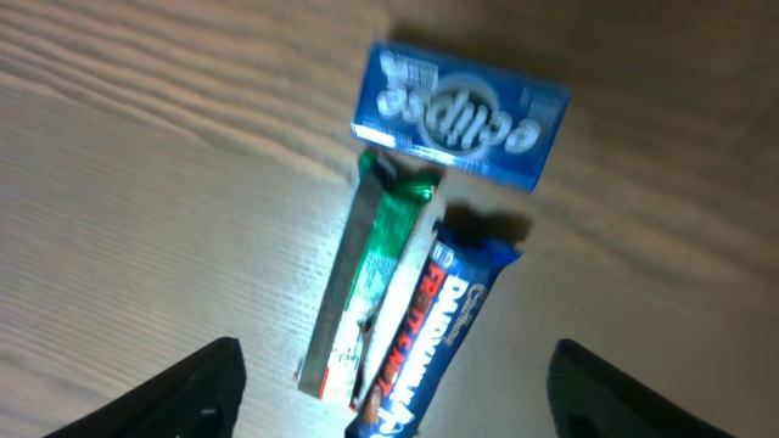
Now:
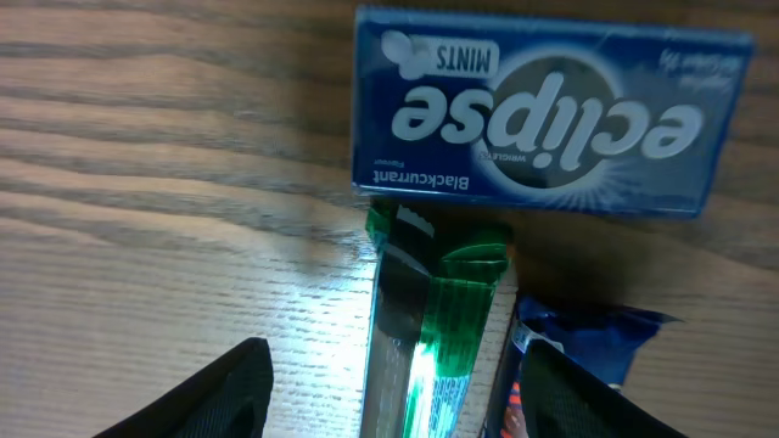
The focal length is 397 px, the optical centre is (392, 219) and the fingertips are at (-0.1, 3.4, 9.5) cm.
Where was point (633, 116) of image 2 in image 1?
[503, 121]
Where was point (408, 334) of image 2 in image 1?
[365, 226]
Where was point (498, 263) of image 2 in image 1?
[425, 196]
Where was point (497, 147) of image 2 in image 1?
[429, 128]
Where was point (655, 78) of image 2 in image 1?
[517, 102]
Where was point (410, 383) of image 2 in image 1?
[361, 257]
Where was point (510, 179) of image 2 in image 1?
[435, 146]
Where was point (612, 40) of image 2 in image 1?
[498, 77]
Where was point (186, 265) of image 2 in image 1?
[248, 166]
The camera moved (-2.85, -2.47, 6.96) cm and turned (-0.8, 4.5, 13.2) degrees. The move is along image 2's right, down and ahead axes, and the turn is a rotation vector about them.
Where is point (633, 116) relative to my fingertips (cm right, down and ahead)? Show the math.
Same point in image 1: (503, 121)
Lens distortion: small
With the camera's turn undone = (503, 121) rotated by (0.8, -4.5, -13.2) degrees = (445, 98)
Parallax in x = 445 - 633 = -188 px
Pixels from centre = 445 - 392 = 53 px
Depth = (focal length * move right - pixels from centre * move ahead) / parallax = (397 * (-2.85) - 53 * 6.96) / (-188) = (-1131.45 - 368.88) / (-188) = -1500.33 / (-188) = 8.0 cm
Right of the camera = (x - centre x) * depth / focal length = (633 - 392) * 8.0 / 397 = 4.9 cm
Down from the camera = (y - centre y) * depth / focal length = (116 - 219) * 8.0 / 397 = -2.1 cm
Offset = (right, down, depth) - fingertips = (4.9, -2.1, 8.0) - (-0.1, 3.4, 9.5) = (5.0, -5.5, -1.5) cm
Is that point where the fingertips would close? no
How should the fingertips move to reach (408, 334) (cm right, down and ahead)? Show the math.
Same point in image 1: (365, 226)
Lens distortion: small
With the camera's turn undone = (365, 226) rotated by (0.8, -4.5, -13.2) degrees = (335, 230)
Parallax in y = 230 - 334 = -104 px
Pixels from centre = 230 - 219 = 11 px
Depth = (focal length * move down - pixels from centre * move ahead) / parallax = (397 * (-2.47) - 11 * 6.96) / (-104) = (-980.59 - 76.56) / (-104) = -1057.15 / (-104) = 10.2 cm
Right of the camera = (x - centre x) * depth / focal length = (408 - 392) * 10.2 / 397 = 0.4 cm
Down from the camera = (y - centre y) * depth / focal length = (334 - 219) * 10.2 / 397 = 3.0 cm
Offset = (right, down, depth) - fingertips = (0.4, 3.0, 10.2) - (-0.1, 3.4, 9.5) = (0.5, -0.4, 0.7) cm
Is that point where the fingertips would close? maybe
